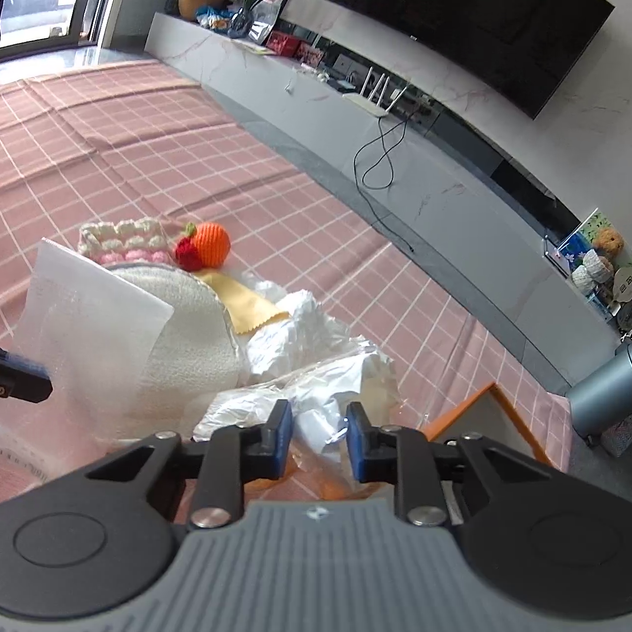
the crocheted orange fruit @ (212, 241) depth: 324 mm
the crocheted orange fruit @ (212, 241) width (real): 32 mm
